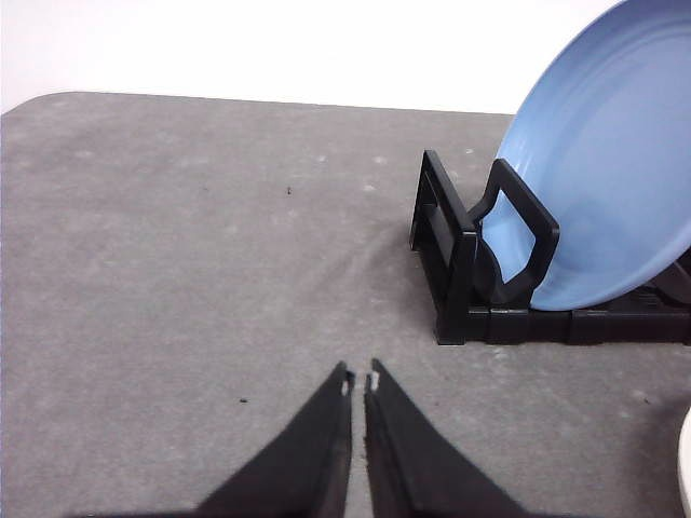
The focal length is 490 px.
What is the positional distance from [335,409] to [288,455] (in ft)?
0.058

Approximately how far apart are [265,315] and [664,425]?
0.760ft

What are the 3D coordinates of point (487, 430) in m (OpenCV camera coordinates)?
(0.064, 0.087, 0.248)

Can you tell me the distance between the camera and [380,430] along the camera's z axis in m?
0.090

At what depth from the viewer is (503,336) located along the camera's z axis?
0.299m

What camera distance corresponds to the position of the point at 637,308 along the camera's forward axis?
1.011 feet

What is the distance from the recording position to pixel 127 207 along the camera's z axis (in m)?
0.414

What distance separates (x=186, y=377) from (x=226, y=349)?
2.7cm

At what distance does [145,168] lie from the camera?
481 mm

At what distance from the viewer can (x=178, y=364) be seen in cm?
27.1

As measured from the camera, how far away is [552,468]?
9.14 inches

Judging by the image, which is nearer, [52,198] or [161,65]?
[52,198]

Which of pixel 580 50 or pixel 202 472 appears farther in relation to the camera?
pixel 580 50

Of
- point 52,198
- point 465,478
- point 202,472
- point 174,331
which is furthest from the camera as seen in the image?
point 52,198

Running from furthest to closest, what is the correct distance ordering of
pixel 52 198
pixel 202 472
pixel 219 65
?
1. pixel 219 65
2. pixel 52 198
3. pixel 202 472

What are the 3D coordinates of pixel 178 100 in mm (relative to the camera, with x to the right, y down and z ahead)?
(-246, -215, 671)

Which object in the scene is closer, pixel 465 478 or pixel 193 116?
pixel 465 478

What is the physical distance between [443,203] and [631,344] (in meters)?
0.149

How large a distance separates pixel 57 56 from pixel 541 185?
0.645m

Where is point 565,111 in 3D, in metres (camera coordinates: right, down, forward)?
(0.152, -0.109, 0.365)

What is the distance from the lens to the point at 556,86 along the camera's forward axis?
14.49 inches

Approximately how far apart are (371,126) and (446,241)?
0.366 m

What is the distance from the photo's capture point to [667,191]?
0.254 meters
